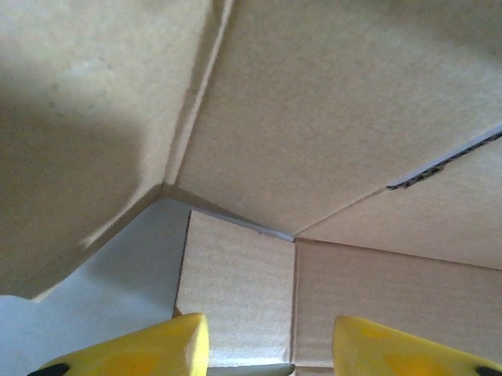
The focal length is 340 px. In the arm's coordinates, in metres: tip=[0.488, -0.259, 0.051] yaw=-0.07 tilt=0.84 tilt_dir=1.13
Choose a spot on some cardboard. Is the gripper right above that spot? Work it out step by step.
Cardboard: pixel (236, 278)
Going straight down, the gripper lands at: (238, 328)
Gap right in the image ~ -0.001 m
Gap up in the image ~ 0.018 m
Image right, in the arm's axes = (cos(yaw), sin(yaw)) = (cos(-0.07), sin(-0.07)) = (0.998, -0.070)
Image up, in the arm's axes = (-sin(yaw), cos(yaw)) = (0.070, 0.998)
Move = gap right * image right + gap up * image up = -0.001 * (0.998, -0.070) + 0.018 * (0.070, 0.998) = (0.000, 0.018) m
New position = tip + move = (0.488, -0.259) + (0.000, 0.018) = (0.488, -0.241) m
Length of the move = sqrt(0.000**2 + 0.018**2) = 0.018 m
Lined up (within 0.02 m)? 0.018 < 0.02, so yes
